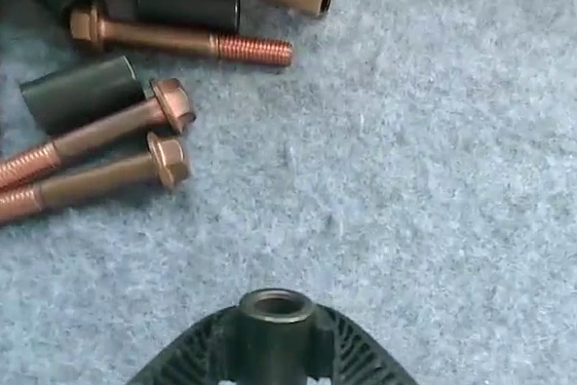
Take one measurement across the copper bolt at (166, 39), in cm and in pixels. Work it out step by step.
Actual size ≈ 7.1 cm
Edge pixels: (71, 19), (284, 66)
Apparent size = √((284 - 71)² + (66 - 19)²) = 218 px
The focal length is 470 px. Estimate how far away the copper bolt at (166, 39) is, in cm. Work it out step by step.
Depth = focal length · actual size / apparent size = 470 · 7.1 / 218 = 15.3 cm
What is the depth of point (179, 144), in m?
0.15
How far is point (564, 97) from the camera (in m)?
0.19
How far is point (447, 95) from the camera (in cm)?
18.2
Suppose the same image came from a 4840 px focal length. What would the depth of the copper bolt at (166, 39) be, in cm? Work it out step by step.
Depth = focal length · actual size / apparent size = 4840 · 7.1 / 218 = 157.6 cm
